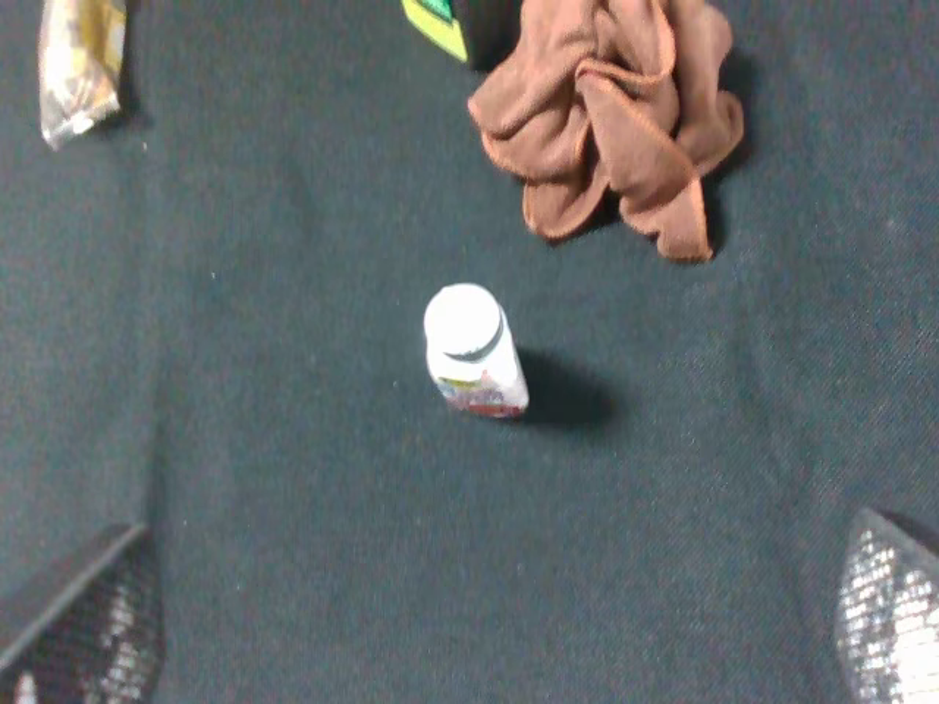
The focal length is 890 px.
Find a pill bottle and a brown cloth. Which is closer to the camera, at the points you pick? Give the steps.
Pill bottle: pixel (474, 365), depth: about 36.6 cm
Brown cloth: pixel (605, 99), depth: about 41.1 cm
Comparison: 36.6 < 41.1
Closer to the camera: pill bottle
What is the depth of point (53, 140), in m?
0.526
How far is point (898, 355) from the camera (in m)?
0.417
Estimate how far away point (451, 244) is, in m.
0.470
